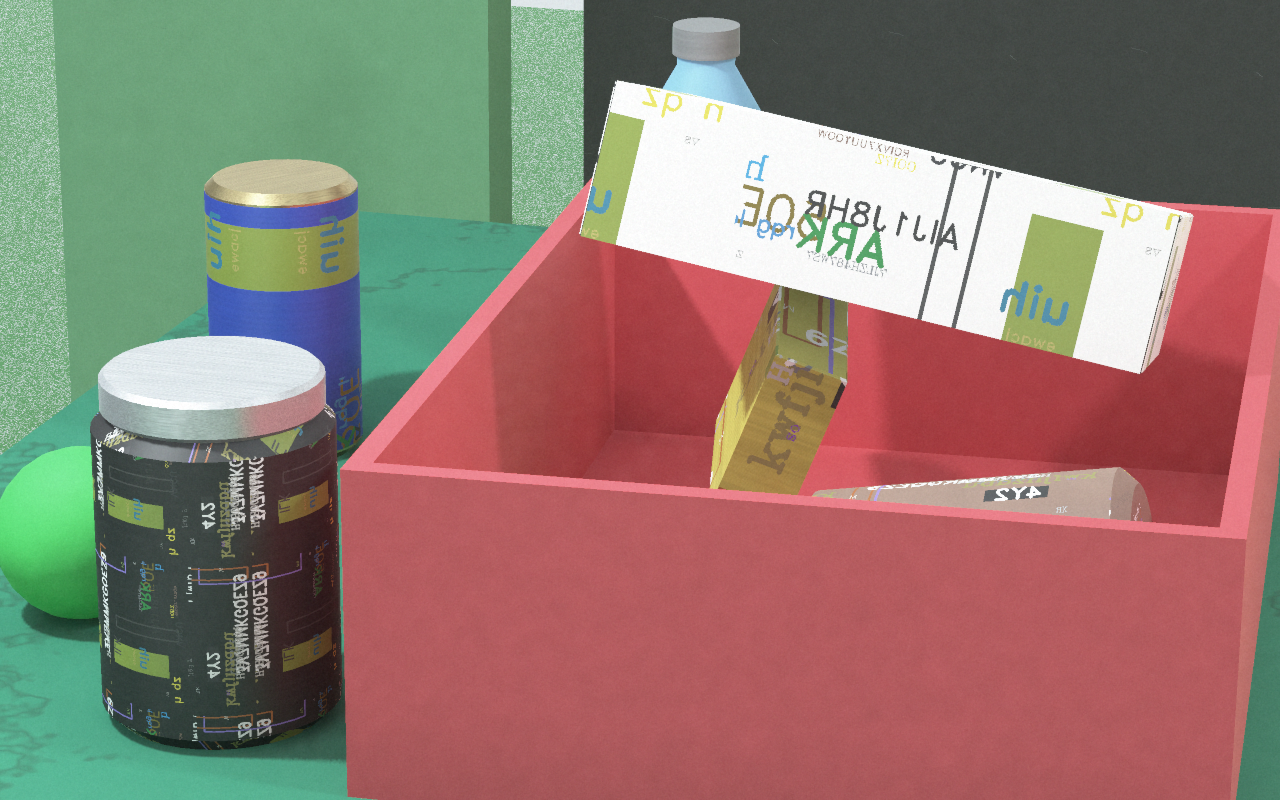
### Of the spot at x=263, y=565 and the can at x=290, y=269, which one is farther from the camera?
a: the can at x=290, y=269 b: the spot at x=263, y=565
a

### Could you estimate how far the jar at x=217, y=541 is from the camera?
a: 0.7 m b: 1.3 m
b

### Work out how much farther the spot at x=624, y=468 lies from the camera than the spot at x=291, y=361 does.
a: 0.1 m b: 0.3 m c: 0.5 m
b

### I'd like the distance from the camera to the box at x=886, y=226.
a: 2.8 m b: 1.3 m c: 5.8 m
b

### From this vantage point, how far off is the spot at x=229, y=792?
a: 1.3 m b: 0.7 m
a

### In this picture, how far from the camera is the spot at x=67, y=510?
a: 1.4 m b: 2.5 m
a

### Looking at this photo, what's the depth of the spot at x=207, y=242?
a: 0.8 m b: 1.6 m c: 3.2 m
b

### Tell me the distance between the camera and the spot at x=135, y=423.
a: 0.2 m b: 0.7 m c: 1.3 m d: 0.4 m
c

